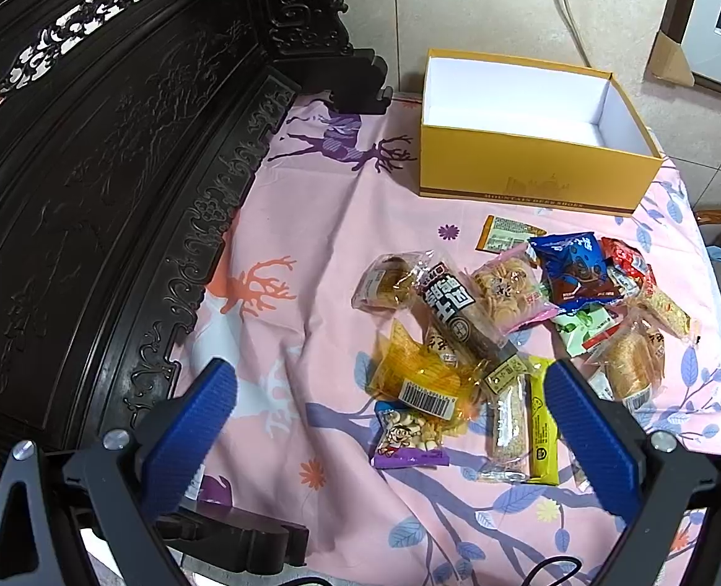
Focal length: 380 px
<question>Can you tell if the spot at 496,10 is closer to the camera than the spot at 109,270?
1. No
2. Yes</question>
<answer>1</answer>
<question>The spot at 187,476 and the spot at 109,270: distance?
1. 139 millimeters
2. 305 millimeters</question>
<answer>2</answer>
<question>Find the distance between the spot at 187,476 and the camera.
1. 41 millimeters
2. 85 millimeters</question>
<answer>2</answer>
